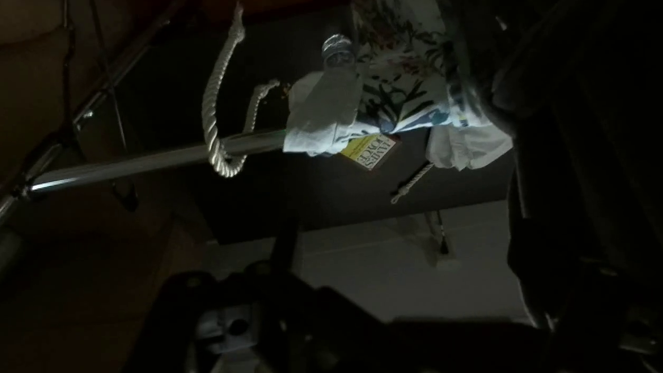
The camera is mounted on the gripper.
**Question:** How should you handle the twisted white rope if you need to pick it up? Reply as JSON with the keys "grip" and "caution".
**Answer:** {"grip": "close your jaws gently around one strand of the rope", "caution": "lift slowly and check that it is free, so it doesn't snag on the bar beside it"}

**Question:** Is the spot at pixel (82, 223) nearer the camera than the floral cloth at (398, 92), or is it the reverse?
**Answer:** The floral cloth at (398, 92) is closest.

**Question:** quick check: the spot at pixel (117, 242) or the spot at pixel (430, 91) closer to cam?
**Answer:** The spot at pixel (430, 91) is closer to the camera.

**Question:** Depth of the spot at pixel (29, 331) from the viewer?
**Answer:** That's 924 mm.

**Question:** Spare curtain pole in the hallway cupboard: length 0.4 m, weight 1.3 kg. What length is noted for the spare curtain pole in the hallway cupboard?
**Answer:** The spare curtain pole is noted as 0.4 m long.

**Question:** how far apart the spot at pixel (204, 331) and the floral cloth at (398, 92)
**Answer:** Around 329 mm, point to point.

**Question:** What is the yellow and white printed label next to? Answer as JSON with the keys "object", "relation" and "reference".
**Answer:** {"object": "yellow and white printed label", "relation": "next to", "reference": "pale item with a leafy pattern"}

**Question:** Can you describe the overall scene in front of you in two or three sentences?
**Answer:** The view is very dim, with dark shapes along the bottom and right side. Near the top there is a pale item with a leafy pattern, white material around it, and a small yellow and white label with dark lettering. A shiny metal bar and a looped, twisted white rope are to the left of it.

